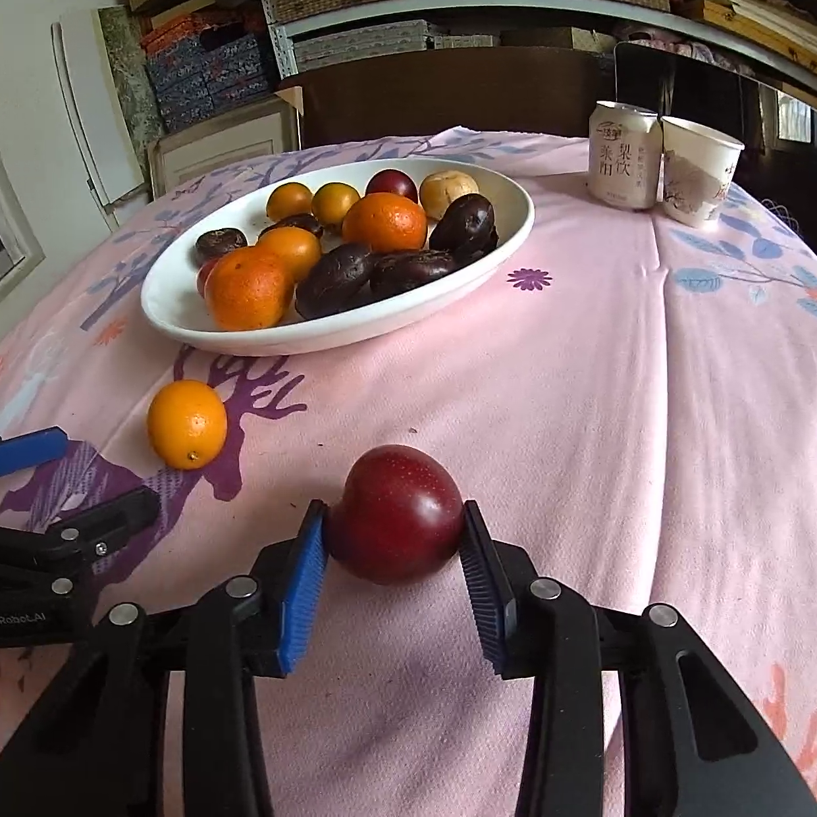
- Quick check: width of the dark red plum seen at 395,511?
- About 3.4 cm
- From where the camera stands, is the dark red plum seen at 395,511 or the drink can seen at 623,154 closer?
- The dark red plum
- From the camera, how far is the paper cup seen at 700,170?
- About 20.0 cm
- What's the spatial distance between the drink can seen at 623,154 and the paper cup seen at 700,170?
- About 6.5 cm
